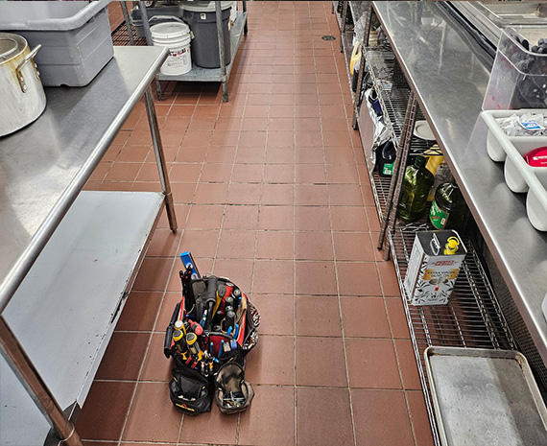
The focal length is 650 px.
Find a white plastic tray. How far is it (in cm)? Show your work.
Location: (519, 165)
Edge pixels: (496, 110), (546, 230)
Size in pixels = sqrt((546 - 496)^2 + (230 - 110)^2) = 130 px
Physical size: about 35.6 cm
Depth = focal length * physical size / size in pixels = 650 * 35.6 / 130 = 178.0 cm
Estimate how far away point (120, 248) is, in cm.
246.8
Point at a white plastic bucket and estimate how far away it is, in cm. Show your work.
Location: (175, 46)
Edge pixels: (167, 22), (180, 74)
Size in pixels = sqrt((180 - 167)^2 + (74 - 22)^2) = 54 px
Physical size: about 31.4 cm
Depth = focal length * physical size / size in pixels = 650 * 31.4 / 54 = 378.0 cm
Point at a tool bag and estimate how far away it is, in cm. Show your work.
Location: (208, 338)
Edge pixels: (189, 412), (224, 278)
Size in pixels = sqrt((224 - 189)^2 + (412 - 278)^2) = 138 px
Physical size: about 49.6 cm
Depth = focal length * physical size / size in pixels = 650 * 49.6 / 138 = 233.6 cm
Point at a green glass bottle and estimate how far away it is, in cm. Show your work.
Location: (415, 191)
Edge pixels: (408, 222), (422, 156)
Size in pixels = sqrt((422 - 408)^2 + (222 - 156)^2) = 67 px
Physical size: about 28.6 cm
Depth = focal length * physical size / size in pixels = 650 * 28.6 / 67 = 277.5 cm
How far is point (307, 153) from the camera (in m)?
3.485
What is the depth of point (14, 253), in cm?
169.8
